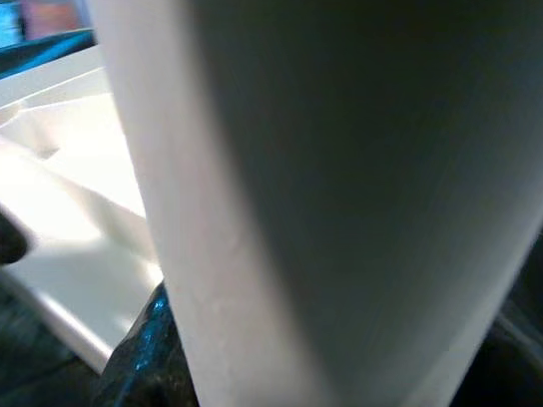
How far does the spot at (x=403, y=126) lie from the point of view of this shot? (in mm)
Answer: 48 mm, roughly.
What is the depth value of the leg located at (x=337, y=189)? (in mm)
Answer: Somewhere near 50 mm.
What distance separates the spot at (x=541, y=13) from the camera? (in mm)
Answer: It's 48 mm away.
how far away is the spot at (x=336, y=350) from the camera in this shot
(in mm)
Answer: That's 61 mm.
How far is the spot at (x=368, y=45) to the leg located at (x=337, y=189)? (in mm)
Answer: I get 17 mm.
how much deeper in the frame is the spot at (x=88, y=240) than the spot at (x=318, y=346)
(in mm)
Answer: 126 mm more distance.
Is the spot at (x=137, y=346) more than 30 mm from where the picture was taken?
Answer: Yes
I'd like to know the distance between the spot at (x=541, y=13) and the spot at (x=318, y=346). (in mm)
Answer: Best guess: 51 mm.
